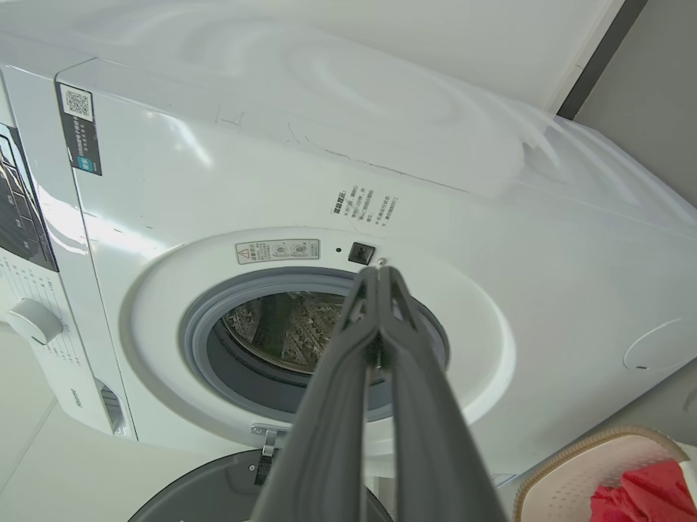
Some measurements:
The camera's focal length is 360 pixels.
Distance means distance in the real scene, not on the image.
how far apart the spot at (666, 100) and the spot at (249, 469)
93.7 cm

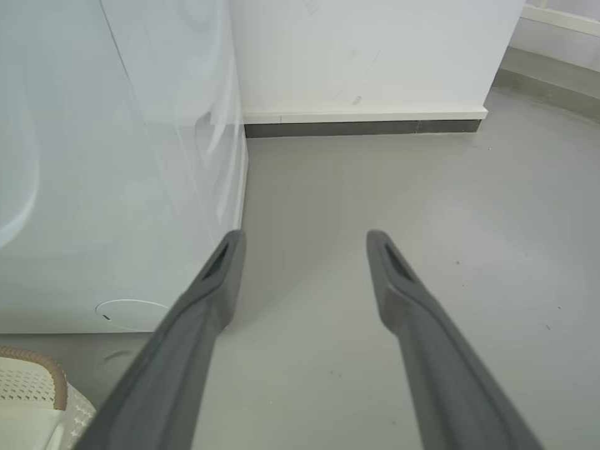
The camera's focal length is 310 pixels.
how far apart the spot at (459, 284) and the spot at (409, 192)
25.7 cm

